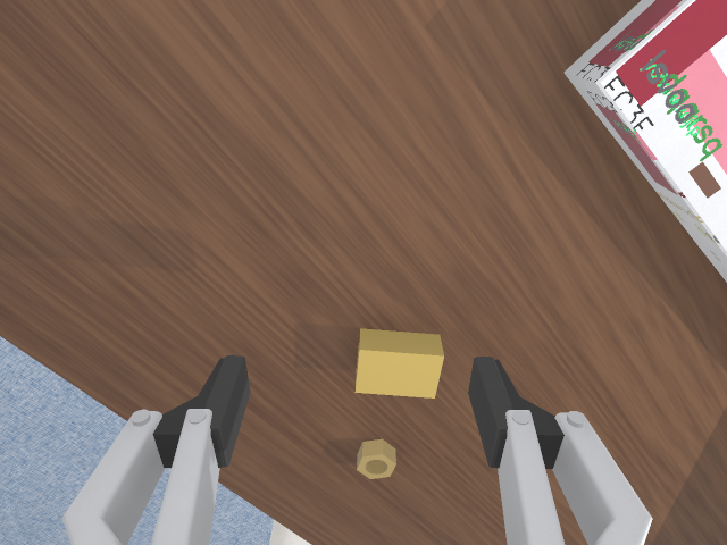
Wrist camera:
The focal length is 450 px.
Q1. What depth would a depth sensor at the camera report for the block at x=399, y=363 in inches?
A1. 7.9 in

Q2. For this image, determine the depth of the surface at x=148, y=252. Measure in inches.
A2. 7.5 in

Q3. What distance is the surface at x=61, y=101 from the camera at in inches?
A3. 6.3 in

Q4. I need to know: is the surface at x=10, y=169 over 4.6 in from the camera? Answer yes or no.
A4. yes

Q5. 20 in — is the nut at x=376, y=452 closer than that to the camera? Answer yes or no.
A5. yes

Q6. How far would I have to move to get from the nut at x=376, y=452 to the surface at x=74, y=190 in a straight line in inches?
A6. 7.4 in

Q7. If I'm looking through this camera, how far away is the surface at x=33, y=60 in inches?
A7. 6.1 in

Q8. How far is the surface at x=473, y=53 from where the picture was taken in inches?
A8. 5.9 in

